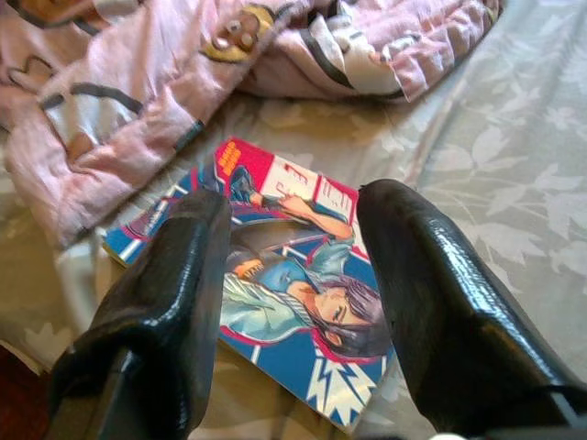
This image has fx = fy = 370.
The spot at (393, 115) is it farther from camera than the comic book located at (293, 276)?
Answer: yes
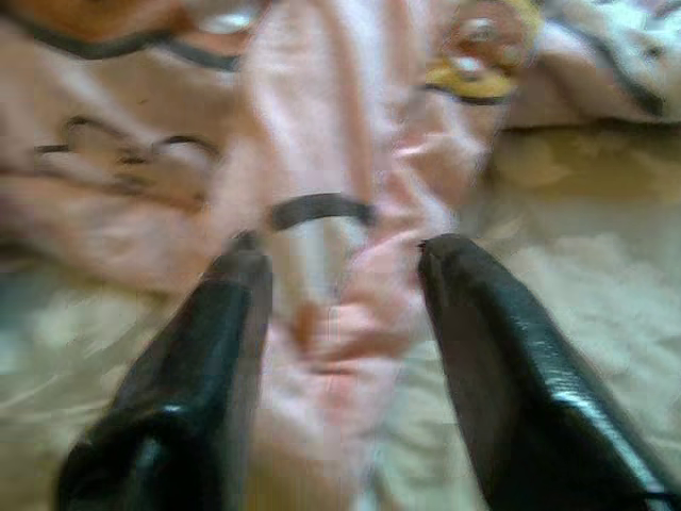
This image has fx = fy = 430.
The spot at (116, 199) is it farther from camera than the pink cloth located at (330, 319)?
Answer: yes
